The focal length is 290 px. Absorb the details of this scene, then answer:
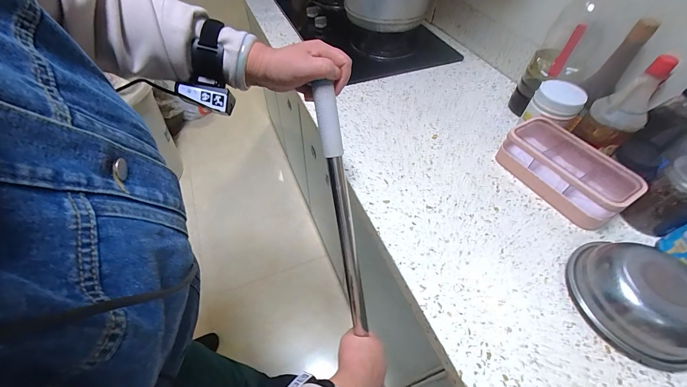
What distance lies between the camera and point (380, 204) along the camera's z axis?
550 mm

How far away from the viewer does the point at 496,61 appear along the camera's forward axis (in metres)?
0.83

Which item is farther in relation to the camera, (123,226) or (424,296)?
(424,296)

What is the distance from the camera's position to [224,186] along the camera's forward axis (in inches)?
64.29

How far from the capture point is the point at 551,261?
1.594 ft

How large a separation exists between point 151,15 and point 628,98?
0.72m

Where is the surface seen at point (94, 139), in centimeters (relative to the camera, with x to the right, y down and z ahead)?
(-16.9, -3.7, 19.9)

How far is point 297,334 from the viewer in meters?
1.17

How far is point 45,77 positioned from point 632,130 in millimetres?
787

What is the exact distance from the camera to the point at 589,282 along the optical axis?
17.72 inches

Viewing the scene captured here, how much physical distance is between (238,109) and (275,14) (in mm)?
922

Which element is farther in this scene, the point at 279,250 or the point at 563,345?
the point at 279,250

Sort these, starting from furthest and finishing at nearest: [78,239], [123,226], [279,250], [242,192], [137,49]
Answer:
[242,192] → [279,250] → [137,49] → [123,226] → [78,239]

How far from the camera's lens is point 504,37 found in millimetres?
792

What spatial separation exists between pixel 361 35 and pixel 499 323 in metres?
0.77

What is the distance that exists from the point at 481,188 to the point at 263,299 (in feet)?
3.37

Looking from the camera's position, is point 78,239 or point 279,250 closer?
point 78,239

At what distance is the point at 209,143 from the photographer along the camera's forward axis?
1821 mm

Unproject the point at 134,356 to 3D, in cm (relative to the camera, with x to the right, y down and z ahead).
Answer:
(-11.8, 9.2, 16.5)

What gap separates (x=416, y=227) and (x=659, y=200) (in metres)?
0.41

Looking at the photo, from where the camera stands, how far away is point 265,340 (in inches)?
45.38

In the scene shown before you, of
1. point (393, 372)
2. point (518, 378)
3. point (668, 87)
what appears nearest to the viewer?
point (518, 378)

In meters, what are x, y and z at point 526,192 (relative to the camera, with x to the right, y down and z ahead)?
(0.357, -0.003, 0.572)
